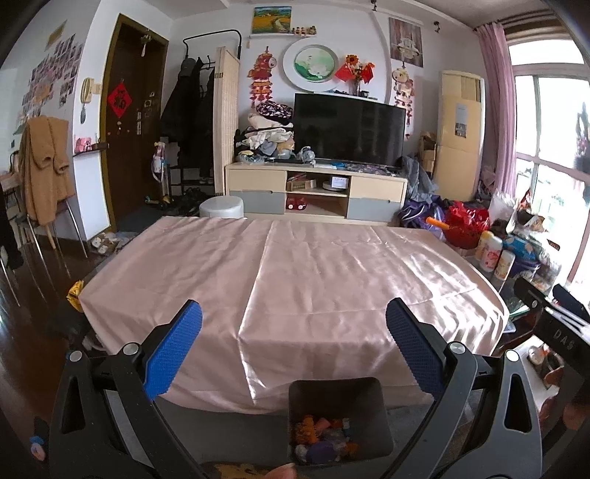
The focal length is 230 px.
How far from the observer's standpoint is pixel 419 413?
0.457 m

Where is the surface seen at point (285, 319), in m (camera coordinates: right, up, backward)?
(-0.016, -0.138, -0.365)

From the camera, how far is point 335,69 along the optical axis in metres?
1.755

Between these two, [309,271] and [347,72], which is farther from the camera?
[347,72]

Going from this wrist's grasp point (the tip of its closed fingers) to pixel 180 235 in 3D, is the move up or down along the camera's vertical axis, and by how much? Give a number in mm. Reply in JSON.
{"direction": "up", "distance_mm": 40}

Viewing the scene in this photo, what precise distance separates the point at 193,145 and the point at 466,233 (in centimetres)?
222.2

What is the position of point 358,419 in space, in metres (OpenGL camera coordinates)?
(0.153, -0.442, -0.405)

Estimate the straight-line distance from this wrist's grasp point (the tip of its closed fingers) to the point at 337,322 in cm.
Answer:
26.6

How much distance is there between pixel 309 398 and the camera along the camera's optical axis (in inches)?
16.21

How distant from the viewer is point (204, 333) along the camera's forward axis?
320mm

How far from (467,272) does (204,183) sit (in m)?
2.130

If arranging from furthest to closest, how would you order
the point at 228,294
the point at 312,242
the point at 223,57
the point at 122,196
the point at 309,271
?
the point at 122,196 → the point at 223,57 → the point at 312,242 → the point at 309,271 → the point at 228,294

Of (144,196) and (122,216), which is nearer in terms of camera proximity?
(122,216)

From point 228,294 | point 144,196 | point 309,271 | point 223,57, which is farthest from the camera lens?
point 144,196

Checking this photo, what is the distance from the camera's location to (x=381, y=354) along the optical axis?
0.336 meters

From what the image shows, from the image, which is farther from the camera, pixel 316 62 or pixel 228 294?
pixel 316 62

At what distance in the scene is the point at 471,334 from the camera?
0.328 m

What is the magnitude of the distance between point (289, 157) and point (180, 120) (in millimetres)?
1157

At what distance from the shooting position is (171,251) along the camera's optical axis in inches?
21.38

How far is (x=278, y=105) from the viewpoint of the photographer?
1.812m

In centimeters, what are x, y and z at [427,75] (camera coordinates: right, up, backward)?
(141.8, 174.8, -166.6)

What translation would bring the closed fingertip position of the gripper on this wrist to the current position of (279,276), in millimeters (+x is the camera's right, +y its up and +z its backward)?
(-34, -49, -352)

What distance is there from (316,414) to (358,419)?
0.114m

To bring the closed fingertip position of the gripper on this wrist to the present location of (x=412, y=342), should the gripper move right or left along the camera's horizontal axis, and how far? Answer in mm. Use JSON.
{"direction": "right", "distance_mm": 50}

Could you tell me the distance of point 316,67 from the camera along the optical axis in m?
1.761

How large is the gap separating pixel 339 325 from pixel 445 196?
201.0 centimetres

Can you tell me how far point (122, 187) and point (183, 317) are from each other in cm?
250.3
